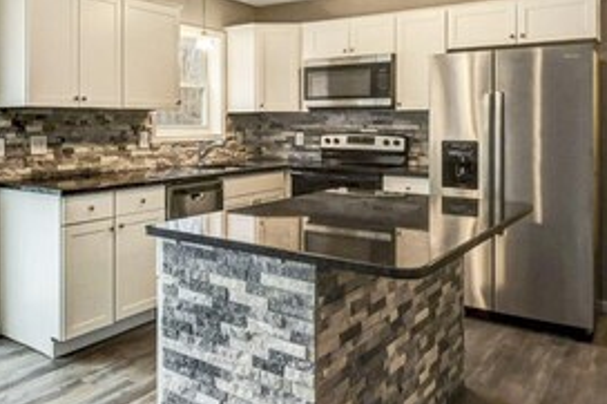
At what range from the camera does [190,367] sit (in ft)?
7.40

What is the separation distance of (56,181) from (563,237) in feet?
10.3

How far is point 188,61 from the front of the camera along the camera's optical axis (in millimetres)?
5324

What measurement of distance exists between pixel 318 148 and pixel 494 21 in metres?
1.84

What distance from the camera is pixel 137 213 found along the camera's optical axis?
3.74m

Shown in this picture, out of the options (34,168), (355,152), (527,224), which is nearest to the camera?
(34,168)

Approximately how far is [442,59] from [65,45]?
254 centimetres

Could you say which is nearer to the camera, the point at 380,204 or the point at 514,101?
the point at 380,204

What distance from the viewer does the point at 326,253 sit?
183 centimetres

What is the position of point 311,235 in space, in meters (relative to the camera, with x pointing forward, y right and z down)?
(2.10, 0.01, 0.10)

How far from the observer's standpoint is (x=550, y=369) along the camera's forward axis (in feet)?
12.5

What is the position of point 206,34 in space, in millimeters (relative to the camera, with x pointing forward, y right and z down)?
(5330, -848, -1464)

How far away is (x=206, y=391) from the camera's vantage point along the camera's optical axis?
2232mm

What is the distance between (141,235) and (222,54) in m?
2.33

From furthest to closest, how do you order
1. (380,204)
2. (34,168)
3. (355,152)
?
(355,152) > (34,168) > (380,204)

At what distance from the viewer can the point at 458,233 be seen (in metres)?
2.19

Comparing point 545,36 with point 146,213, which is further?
point 545,36

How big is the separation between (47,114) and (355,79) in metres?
2.53

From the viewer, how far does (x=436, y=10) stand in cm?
492

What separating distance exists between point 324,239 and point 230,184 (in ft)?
8.55

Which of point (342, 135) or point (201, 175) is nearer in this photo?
point (201, 175)

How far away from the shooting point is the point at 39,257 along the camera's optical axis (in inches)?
133

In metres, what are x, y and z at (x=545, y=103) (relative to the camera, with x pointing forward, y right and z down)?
(4.26, 1.44, -0.64)
